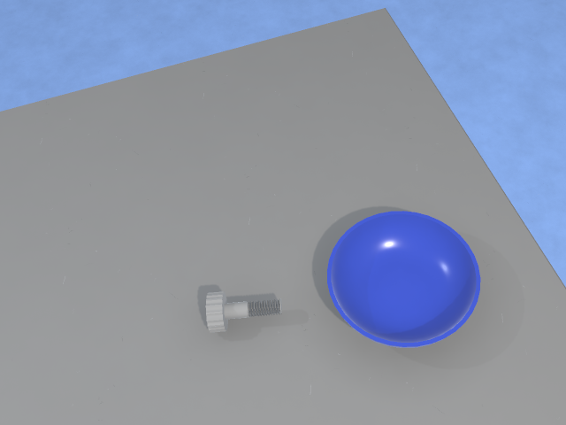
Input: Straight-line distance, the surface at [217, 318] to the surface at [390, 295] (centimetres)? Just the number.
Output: 12.9
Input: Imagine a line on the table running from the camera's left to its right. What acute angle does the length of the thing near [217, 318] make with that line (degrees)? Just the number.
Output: 2
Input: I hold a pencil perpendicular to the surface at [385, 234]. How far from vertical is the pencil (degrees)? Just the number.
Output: 49
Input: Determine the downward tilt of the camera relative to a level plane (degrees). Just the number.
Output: 56
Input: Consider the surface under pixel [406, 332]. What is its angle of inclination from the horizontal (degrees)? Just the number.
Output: 30
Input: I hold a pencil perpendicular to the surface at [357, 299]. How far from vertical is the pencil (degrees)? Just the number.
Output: 26
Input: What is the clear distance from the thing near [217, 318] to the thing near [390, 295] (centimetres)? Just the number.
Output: 3.6
